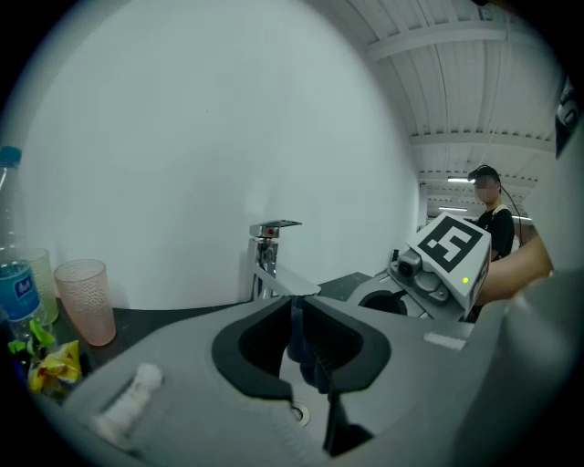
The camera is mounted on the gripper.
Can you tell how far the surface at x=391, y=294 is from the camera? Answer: Around 13.0 centimeters.
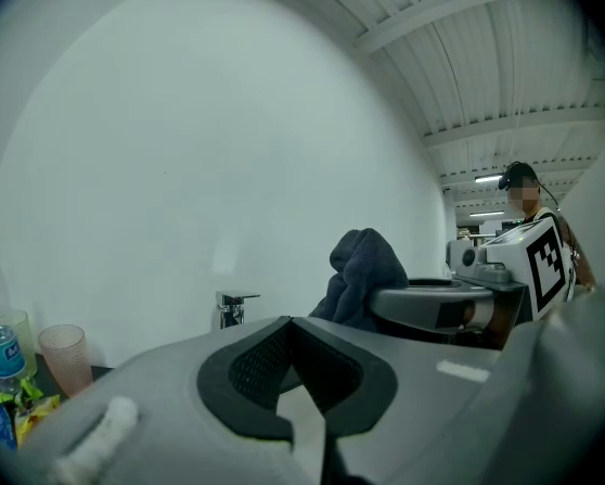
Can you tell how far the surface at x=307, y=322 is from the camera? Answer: Around 10.0 centimeters.
